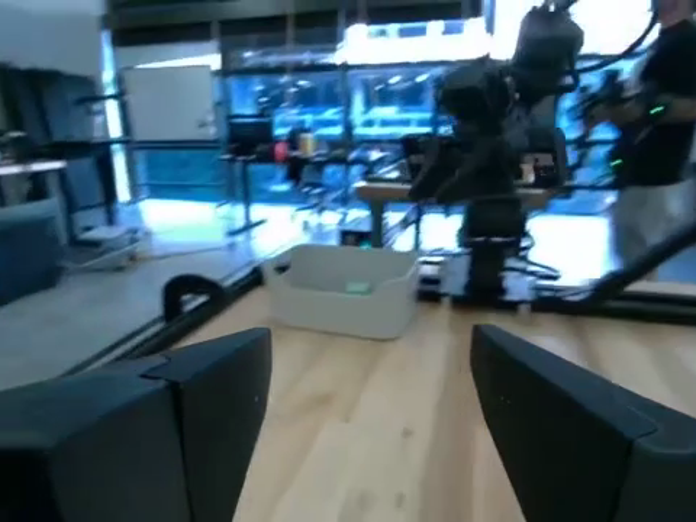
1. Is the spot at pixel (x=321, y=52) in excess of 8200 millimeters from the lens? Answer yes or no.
No.
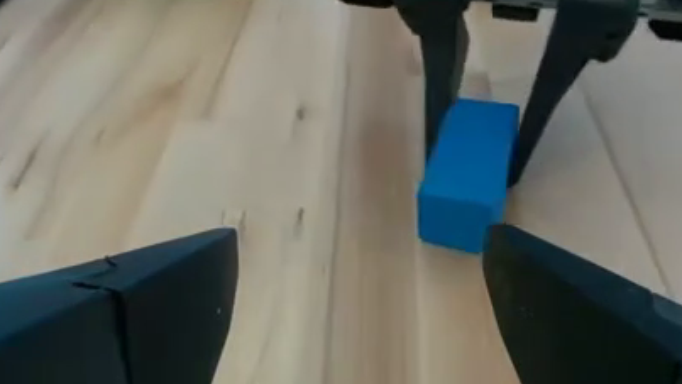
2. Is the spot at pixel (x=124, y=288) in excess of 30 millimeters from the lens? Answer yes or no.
Yes.
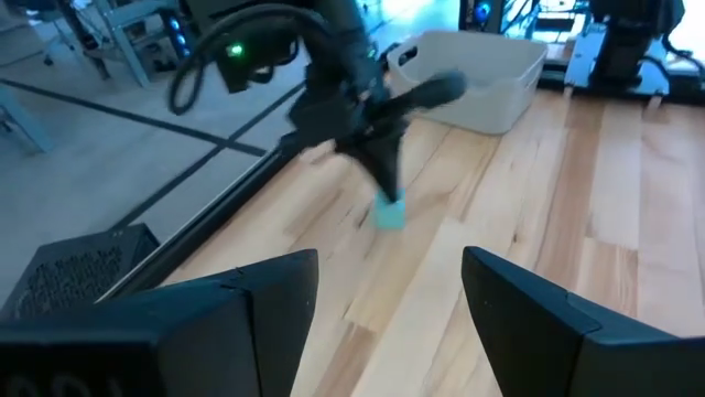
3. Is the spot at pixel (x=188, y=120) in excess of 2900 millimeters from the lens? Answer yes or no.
No.
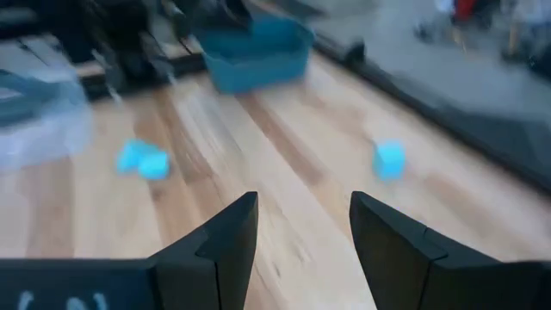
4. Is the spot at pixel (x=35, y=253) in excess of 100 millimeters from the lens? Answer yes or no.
Yes.
